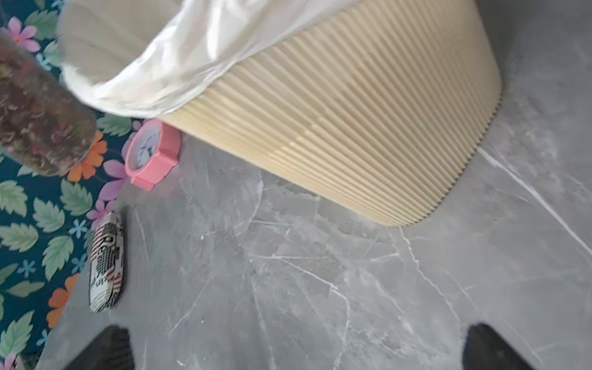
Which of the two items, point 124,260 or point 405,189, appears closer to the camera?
point 405,189

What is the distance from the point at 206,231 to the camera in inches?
23.56

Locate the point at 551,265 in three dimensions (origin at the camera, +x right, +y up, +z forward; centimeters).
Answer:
(19.5, -5.4, 33.2)

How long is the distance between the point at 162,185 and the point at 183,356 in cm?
28.1

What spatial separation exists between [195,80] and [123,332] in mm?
118

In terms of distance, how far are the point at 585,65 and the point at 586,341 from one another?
0.696 ft

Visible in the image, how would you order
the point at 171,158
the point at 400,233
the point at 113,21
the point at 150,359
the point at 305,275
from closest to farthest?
1. the point at 113,21
2. the point at 400,233
3. the point at 305,275
4. the point at 150,359
5. the point at 171,158

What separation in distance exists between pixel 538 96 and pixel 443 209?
13.0 cm

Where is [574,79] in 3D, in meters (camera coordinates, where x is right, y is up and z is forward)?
(0.247, 0.089, 0.360)

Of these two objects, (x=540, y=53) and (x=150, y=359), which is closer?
(x=540, y=53)

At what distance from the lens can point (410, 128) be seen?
0.309 m

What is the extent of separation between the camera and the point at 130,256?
69.9 centimetres

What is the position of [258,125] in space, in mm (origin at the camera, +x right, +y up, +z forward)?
(-21, 34, 237)

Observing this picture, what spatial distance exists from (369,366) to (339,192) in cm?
16.0

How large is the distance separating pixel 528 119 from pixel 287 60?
271 mm

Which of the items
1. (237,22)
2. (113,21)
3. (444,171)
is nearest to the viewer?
(237,22)

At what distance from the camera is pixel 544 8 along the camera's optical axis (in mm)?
396

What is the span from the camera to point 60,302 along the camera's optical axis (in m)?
0.840

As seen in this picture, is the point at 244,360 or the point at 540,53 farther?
the point at 244,360

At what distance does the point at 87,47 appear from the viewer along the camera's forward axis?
0.297m

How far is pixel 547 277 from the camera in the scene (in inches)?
13.05

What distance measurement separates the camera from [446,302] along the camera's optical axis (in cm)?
37.0

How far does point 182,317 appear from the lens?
0.566 metres
